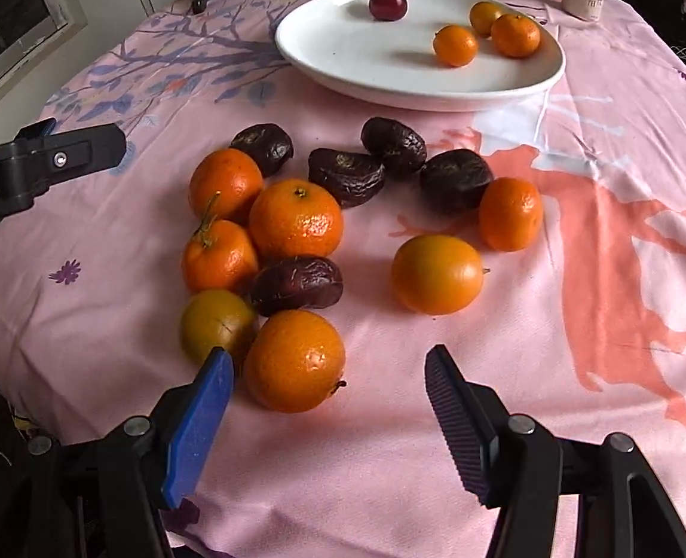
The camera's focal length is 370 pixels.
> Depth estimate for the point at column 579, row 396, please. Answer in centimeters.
13.6 cm
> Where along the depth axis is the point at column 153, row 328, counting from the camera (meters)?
0.172 m
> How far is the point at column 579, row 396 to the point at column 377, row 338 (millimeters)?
100 mm
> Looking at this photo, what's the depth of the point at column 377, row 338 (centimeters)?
16.5 cm
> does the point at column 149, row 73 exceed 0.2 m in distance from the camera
Yep
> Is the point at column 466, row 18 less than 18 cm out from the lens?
Nope
